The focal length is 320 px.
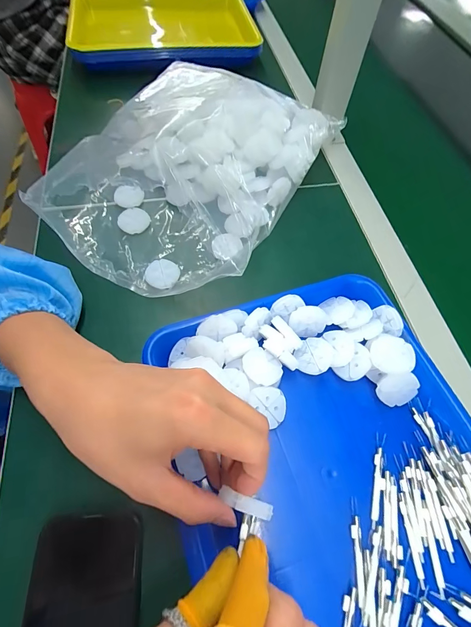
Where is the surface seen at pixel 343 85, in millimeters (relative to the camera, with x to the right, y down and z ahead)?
(154, -324, 461)

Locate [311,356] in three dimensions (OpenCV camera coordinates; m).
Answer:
(0.070, 0.040, 0.299)

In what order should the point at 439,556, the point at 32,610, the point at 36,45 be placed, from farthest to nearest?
the point at 36,45
the point at 32,610
the point at 439,556

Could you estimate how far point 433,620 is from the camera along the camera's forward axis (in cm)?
22.2

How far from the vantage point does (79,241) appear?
0.38m

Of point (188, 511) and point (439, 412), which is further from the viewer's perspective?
point (439, 412)

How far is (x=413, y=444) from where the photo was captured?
276 millimetres

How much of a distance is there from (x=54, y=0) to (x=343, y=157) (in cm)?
115.2

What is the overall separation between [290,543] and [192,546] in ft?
0.24

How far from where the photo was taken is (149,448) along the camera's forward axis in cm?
17.9

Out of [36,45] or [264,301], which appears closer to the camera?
[264,301]

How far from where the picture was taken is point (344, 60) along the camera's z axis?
435mm

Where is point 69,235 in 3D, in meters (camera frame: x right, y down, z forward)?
(-0.190, -0.089, 0.373)

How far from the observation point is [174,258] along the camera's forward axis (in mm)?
379

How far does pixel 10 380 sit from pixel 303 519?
0.27m

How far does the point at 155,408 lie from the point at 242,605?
101mm

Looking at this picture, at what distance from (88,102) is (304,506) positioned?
0.74 m

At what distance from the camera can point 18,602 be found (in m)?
0.25

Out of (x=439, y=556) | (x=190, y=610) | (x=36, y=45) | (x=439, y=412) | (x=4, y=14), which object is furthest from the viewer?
(x=36, y=45)

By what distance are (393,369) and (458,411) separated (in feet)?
0.20

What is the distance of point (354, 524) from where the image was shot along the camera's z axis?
0.25 m

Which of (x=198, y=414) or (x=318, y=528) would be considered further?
(x=318, y=528)

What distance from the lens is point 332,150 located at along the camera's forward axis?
1.625 feet
